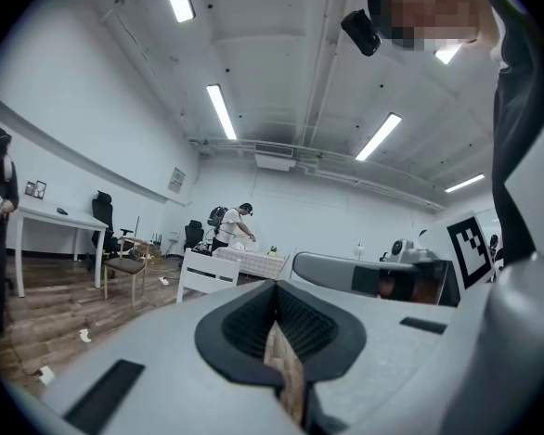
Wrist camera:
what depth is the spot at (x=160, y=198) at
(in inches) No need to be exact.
I'd say 110 in.
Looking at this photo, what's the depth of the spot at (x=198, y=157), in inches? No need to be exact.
The spot at (x=198, y=157) sits about 146 in away.
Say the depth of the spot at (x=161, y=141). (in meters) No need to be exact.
Approximately 2.26 m.
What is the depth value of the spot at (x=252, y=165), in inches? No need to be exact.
Roughly 150 in from the viewpoint.
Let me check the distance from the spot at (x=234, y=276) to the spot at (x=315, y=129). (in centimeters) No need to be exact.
Approximately 306 cm.
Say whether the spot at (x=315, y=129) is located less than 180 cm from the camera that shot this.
No.
